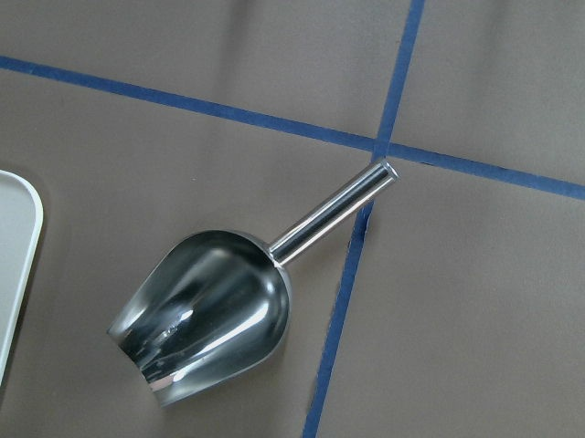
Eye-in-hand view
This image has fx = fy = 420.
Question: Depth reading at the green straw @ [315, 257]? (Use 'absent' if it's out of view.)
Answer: absent

Question: How far are point [80, 363] and the metal scoop @ [211, 315] from each other? (Use 'absent' if it's out of view.)
Answer: 12.4 cm

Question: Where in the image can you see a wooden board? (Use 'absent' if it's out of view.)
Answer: absent

Question: Any idea how far point [40, 17] is from point [227, 200]?
Answer: 21.7 cm

